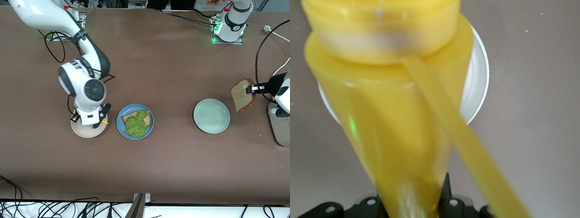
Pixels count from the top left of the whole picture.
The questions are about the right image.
depth of the yellow squeeze bottle at pixel x=387, y=85
Use a full sentence.
Answer: The distance from the camera to the yellow squeeze bottle at pixel x=387, y=85 is 8.5 cm.
depth of the point at x=550, y=17
Use a full sentence.
Answer: The distance from the camera to the point at x=550, y=17 is 26.6 cm.
depth of the point at x=518, y=42
Use a full sentence.
Answer: The distance from the camera to the point at x=518, y=42 is 27.9 cm.
